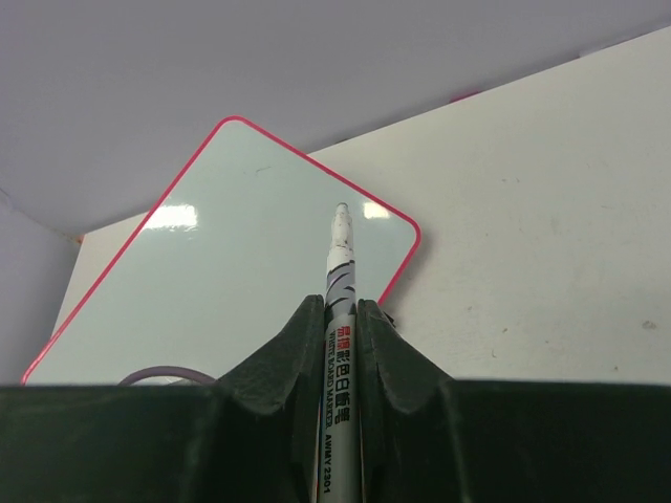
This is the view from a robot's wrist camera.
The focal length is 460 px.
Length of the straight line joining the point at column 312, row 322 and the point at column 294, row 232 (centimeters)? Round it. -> roughly 45 centimeters
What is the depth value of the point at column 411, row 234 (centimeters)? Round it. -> It's roughly 55 centimeters from the lens.
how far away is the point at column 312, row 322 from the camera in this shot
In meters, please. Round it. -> Its depth is about 0.12 meters.
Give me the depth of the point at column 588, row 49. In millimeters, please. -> About 600 millimeters.
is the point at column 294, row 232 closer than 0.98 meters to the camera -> Yes
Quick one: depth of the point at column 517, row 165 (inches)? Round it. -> The camera is 22 inches from the point at column 517, row 165.
